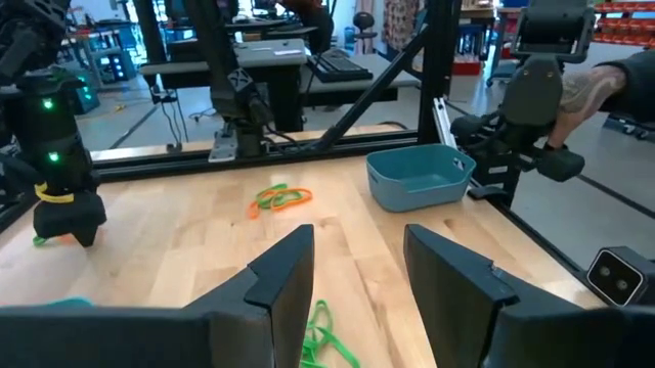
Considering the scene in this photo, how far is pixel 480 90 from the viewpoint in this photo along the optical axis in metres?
3.74

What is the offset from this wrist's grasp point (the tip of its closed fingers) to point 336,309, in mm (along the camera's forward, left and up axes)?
(227, 4, -105)

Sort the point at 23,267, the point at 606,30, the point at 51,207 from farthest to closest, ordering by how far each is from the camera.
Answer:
1. the point at 606,30
2. the point at 23,267
3. the point at 51,207

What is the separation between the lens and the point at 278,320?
0.06 metres

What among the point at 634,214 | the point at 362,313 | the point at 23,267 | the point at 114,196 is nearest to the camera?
the point at 362,313

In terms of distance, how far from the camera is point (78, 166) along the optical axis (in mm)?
390

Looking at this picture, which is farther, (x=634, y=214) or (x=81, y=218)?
(x=634, y=214)

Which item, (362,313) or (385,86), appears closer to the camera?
(362,313)

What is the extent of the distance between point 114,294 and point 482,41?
4.77m

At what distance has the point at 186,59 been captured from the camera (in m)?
0.94

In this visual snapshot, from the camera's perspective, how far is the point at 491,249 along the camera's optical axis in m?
0.41

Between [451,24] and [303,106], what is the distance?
48.1cm

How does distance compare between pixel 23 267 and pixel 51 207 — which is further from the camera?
pixel 23 267

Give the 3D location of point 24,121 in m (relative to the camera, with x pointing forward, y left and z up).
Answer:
(0.342, 0.319, 0.069)

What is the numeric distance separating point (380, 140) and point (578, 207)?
1823 mm

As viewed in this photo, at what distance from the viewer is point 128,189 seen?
58.0cm

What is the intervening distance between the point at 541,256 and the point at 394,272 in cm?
18.1

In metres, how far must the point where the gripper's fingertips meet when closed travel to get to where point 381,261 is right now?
0.30

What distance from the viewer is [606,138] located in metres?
2.83

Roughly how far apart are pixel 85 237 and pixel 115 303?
4.92 inches

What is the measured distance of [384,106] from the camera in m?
1.02

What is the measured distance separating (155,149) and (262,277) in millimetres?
758

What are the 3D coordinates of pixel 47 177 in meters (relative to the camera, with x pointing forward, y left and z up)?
(0.371, 0.320, 0.011)

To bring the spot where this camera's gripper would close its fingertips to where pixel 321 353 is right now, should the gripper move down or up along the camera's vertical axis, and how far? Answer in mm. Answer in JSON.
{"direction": "down", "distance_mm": 129}

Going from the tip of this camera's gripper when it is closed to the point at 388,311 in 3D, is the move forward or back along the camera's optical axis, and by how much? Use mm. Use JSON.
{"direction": "forward", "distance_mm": 222}

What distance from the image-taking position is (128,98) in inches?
171.40

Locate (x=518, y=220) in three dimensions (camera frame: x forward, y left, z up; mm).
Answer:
(460, -263, -46)
